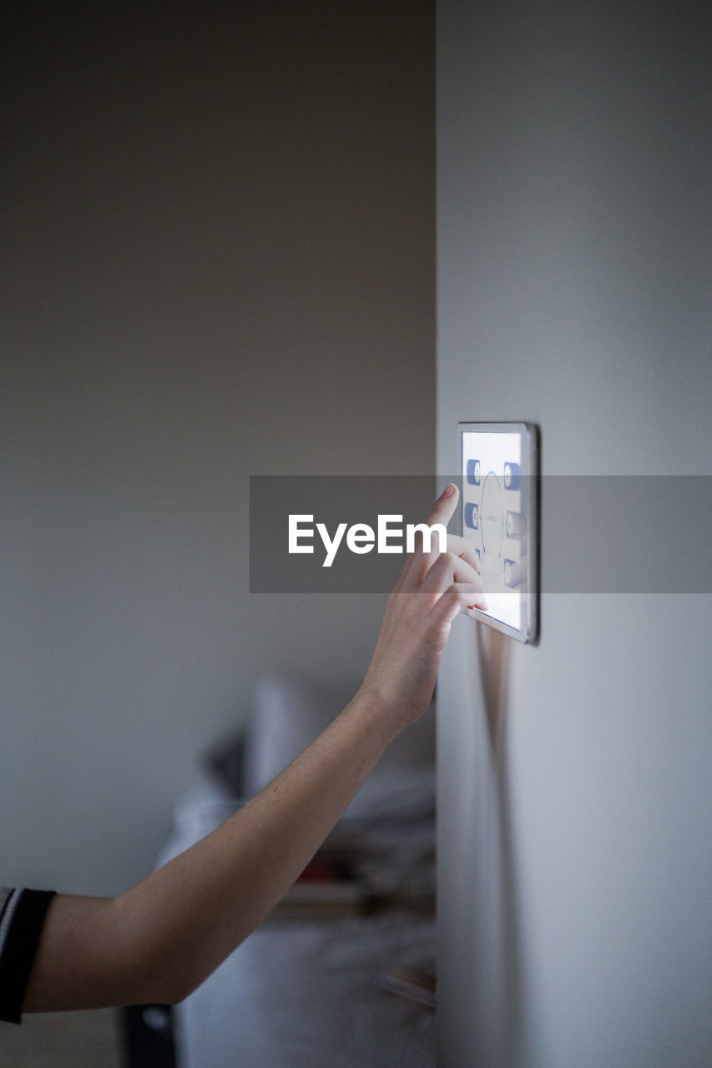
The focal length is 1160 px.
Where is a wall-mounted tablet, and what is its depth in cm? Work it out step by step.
Pixel: (502, 521)
Edge pixels: (494, 423), (513, 637)
Span in pixels = √((513 − 494)² + (637 − 423)²) = 215 px
Real span ≈ 18.5 cm
Depth = focal length × real span / span in pixels = 1160 × 18.5 / 215 = 99.8 cm
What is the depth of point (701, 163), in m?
0.704
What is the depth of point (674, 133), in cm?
72.8
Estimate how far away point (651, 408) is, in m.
0.758
